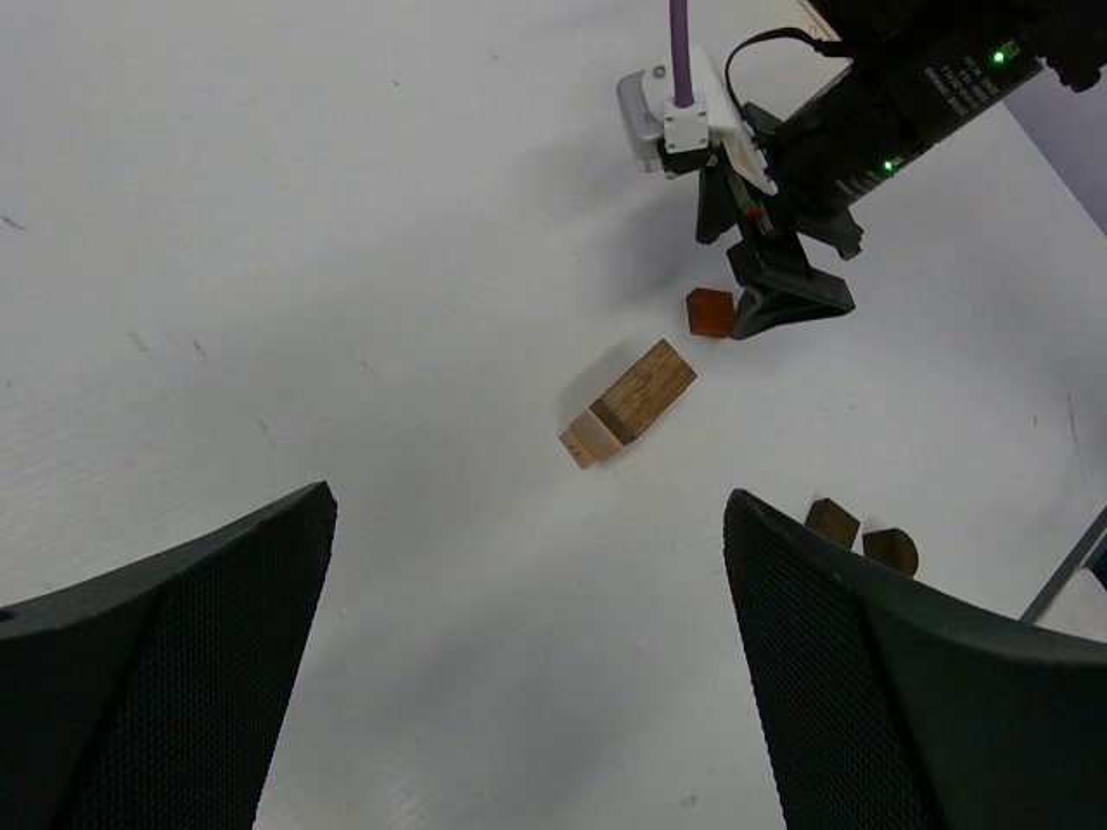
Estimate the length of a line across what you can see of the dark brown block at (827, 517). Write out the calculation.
True size ≈ 3.2 cm
Edges: (812, 509), (855, 534)
Size in the image = sqrt((855 - 812)^2 + (534 - 509)^2) = 50 px
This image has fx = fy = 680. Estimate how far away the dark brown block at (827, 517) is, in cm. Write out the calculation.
Distance = focal length * true size / size in the image = 680 * 3.2 / 50 = 43.5 cm
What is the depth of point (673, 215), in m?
0.499
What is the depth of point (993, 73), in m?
0.284
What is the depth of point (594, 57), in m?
0.522
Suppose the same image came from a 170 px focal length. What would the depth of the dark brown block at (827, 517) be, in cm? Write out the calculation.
Distance = focal length * true size / size in the image = 170 * 3.2 / 50 = 10.9 cm
